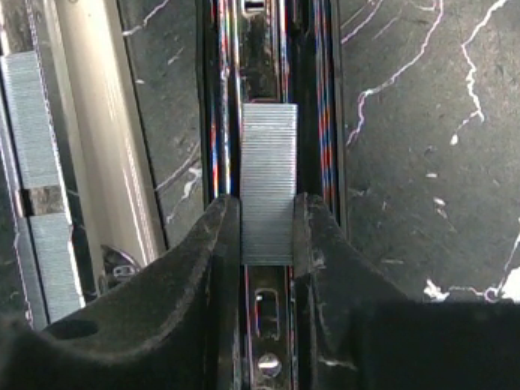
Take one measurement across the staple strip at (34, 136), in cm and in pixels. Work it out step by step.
Real size ≈ 3.4 cm
Edge pixels: (18, 53), (44, 187)
Size in the image = sqrt((44 - 18)^2 + (187 - 53)^2) = 136 px
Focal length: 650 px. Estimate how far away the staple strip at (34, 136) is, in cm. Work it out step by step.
Depth = focal length * real size / size in the image = 650 * 3.4 / 136 = 16.2 cm
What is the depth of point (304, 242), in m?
0.111
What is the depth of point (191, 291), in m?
0.088
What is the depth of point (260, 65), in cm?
15.2
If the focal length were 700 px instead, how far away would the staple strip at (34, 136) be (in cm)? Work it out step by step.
Depth = focal length * real size / size in the image = 700 * 3.4 / 136 = 17.5 cm
